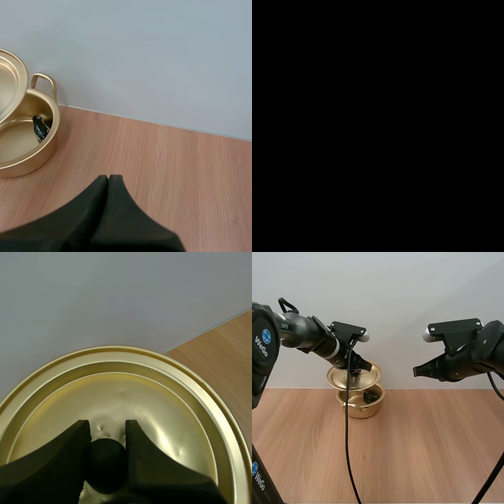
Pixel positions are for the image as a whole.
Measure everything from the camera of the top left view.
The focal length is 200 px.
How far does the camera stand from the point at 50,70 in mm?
380

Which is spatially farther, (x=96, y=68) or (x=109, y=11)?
(x=96, y=68)

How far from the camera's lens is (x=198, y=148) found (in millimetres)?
394

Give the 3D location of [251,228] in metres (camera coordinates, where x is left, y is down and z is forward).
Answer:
(-0.195, 0.160, 0.305)

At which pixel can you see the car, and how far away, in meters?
[41, 127], 0.363 meters

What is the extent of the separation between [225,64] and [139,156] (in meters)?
0.210

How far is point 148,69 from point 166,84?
4.2 cm

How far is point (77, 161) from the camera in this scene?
366mm

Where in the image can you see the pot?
(13, 143)

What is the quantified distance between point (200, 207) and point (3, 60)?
1.204 feet

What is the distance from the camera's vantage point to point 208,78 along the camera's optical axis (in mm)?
320

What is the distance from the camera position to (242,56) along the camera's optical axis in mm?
279

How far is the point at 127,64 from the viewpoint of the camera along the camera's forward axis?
33.2cm

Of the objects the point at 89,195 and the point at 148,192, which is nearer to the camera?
the point at 89,195

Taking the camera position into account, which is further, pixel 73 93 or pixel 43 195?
pixel 73 93

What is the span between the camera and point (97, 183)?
0.102 metres

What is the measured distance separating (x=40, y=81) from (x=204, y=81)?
0.301 meters

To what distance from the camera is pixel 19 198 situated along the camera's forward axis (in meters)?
0.322

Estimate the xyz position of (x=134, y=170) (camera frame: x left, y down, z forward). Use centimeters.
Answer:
(-1.6, 7.9, 36.0)
